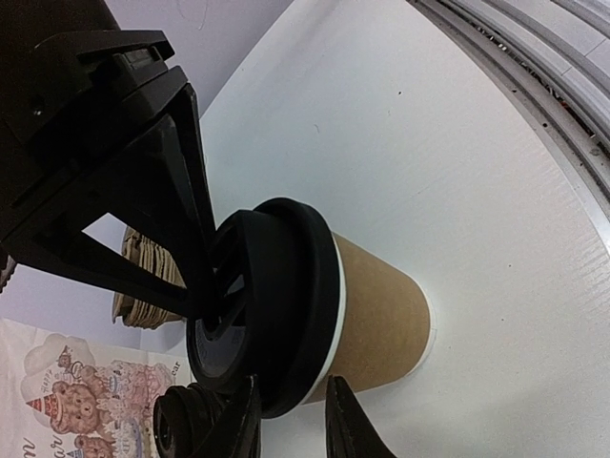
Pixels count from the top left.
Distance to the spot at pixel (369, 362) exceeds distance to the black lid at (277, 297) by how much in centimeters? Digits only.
2.1
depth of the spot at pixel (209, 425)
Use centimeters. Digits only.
22.7
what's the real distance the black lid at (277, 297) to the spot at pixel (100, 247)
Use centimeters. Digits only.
6.4
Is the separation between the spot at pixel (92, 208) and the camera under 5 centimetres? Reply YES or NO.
NO
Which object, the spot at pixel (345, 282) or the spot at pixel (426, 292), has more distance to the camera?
spot at pixel (426, 292)
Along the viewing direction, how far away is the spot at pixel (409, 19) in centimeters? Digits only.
24.3
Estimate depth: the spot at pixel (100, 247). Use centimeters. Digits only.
9.8
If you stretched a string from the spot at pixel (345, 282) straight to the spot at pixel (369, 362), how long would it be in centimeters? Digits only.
3.5
